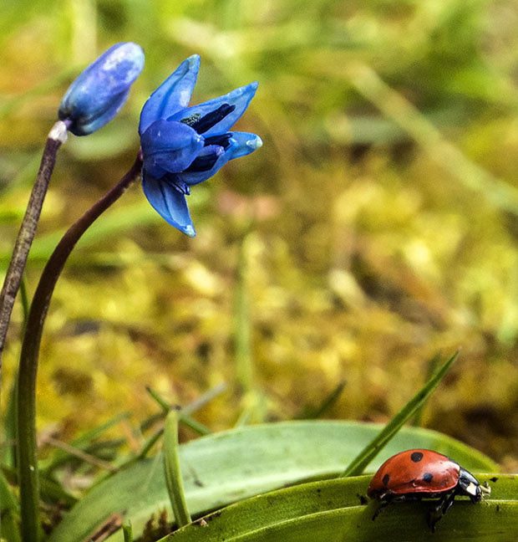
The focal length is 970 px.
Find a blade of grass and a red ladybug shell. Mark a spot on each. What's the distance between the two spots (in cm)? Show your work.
Blade of grass: at (397, 422), depth ≈ 6.7 cm
Red ladybug shell: at (414, 474), depth ≈ 6.1 cm
Offset across the image ≈ 0.2 cm
Depth offset = 6.7 − 6.1 = 0.6 cm
Distance = √(offset across the image² + depth offset²) = √(0.2² + 0.6²) = 0.6 cm
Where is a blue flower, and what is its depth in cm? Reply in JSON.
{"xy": [189, 141], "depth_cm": 5.7}
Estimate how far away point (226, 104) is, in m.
0.059
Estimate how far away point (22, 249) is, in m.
0.058
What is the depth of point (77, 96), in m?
0.059
